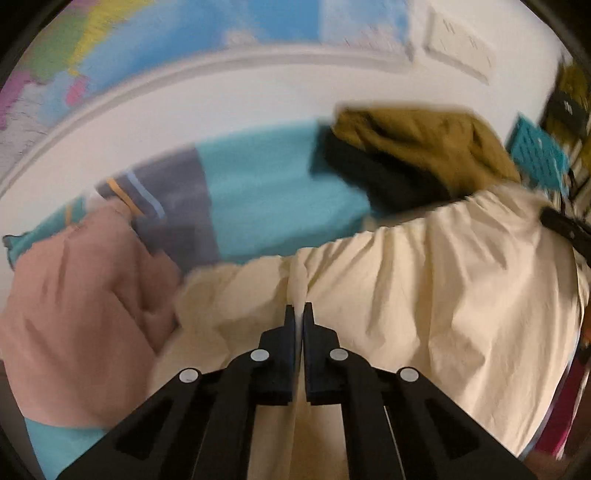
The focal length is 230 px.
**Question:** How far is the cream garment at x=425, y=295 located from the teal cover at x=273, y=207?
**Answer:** 7.3 inches.

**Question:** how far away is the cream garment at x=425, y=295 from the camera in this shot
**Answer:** 5.4 inches.

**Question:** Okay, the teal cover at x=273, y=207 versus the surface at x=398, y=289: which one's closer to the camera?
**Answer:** The surface at x=398, y=289.

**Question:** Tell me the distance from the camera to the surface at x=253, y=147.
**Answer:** 10.8 inches.

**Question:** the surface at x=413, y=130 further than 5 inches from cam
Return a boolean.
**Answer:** True

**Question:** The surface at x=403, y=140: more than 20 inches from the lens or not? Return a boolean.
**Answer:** False

